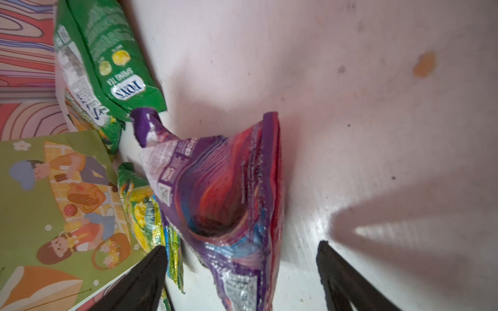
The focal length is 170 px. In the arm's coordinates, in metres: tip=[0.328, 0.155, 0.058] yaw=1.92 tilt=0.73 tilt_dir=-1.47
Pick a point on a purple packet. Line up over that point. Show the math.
Purple packet: pixel (223, 193)
Where the gripper would land: (236, 254)
Error right in the image ≈ -0.009 m
Error up in the image ≈ 0.032 m
Image right, in the arm's axes = (cos(yaw), sin(yaw)) = (cos(1.92), sin(1.92)) = (-0.342, 0.940)
Image up, in the arm's axes = (-sin(yaw), cos(yaw)) = (-0.940, -0.342)
Move = error right × image right + error up × image up = -0.009 × (-0.342, 0.940) + 0.032 × (-0.940, -0.342) = (-0.027, -0.019) m
New position = tip + move = (0.328, 0.155) + (-0.027, -0.019) = (0.301, 0.136) m
Length of the move = √((-0.027)² + (-0.019)²) = 0.033 m
Lined up before moving (within 0.02 m)? 0.033 ≥ 0.02, so no
